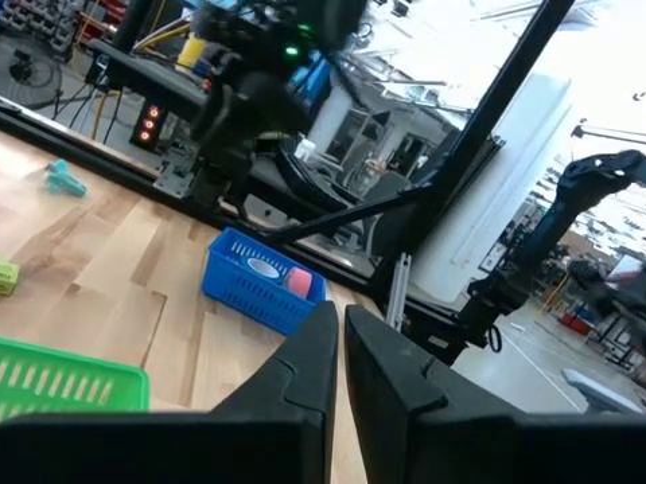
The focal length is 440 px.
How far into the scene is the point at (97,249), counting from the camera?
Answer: roughly 52.6cm
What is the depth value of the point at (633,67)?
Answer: roughly 364.7cm
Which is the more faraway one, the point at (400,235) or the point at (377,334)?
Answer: the point at (400,235)
